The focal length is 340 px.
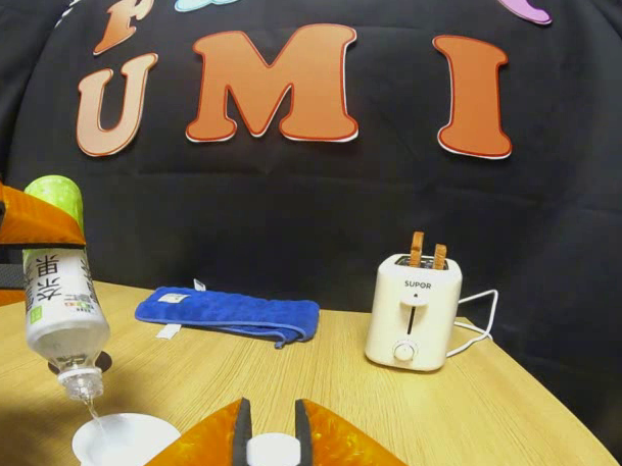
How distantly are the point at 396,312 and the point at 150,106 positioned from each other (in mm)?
677

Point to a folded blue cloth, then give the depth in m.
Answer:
(231,315), 0.515 m

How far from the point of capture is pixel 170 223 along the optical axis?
0.65 metres

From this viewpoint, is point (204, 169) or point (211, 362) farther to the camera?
point (204, 169)

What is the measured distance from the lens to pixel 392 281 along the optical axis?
0.40 metres

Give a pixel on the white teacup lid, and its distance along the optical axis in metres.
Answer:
(274,451), 0.093 metres

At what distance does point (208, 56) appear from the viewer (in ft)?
1.92

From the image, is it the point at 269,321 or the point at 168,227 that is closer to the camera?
the point at 269,321

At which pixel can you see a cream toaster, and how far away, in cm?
(414, 311), 38.0 cm

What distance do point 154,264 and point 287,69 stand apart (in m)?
0.55

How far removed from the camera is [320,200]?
0.58 metres

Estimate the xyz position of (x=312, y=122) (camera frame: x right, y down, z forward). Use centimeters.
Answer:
(0.7, -22.7, 56.1)

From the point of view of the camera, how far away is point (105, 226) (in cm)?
67.2

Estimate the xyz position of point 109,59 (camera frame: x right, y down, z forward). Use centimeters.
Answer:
(-51.4, -55.6, 63.7)

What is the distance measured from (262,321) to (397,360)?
0.23 meters

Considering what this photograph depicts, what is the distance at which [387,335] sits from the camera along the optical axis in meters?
0.40

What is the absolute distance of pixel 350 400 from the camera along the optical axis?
321 mm

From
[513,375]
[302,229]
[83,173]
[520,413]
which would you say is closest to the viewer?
[520,413]

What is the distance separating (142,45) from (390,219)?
75.9 centimetres

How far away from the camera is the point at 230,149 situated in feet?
1.97

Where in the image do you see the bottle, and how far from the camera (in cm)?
(63,307), 15.2 cm
